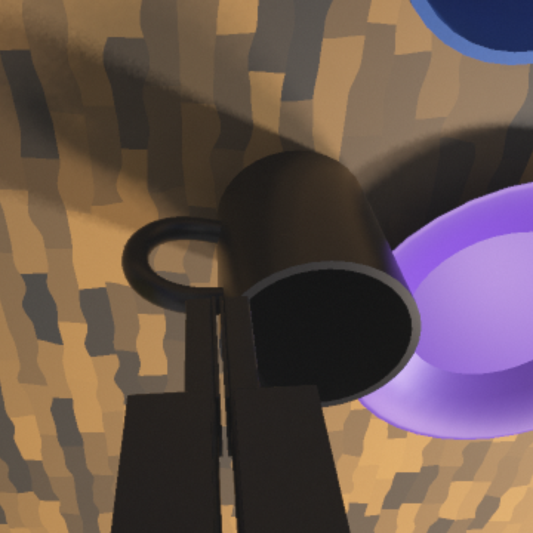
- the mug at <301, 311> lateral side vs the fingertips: right
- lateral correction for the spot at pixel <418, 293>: right 10cm
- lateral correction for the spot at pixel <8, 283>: left 10cm
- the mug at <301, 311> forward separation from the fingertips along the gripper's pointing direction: 8cm
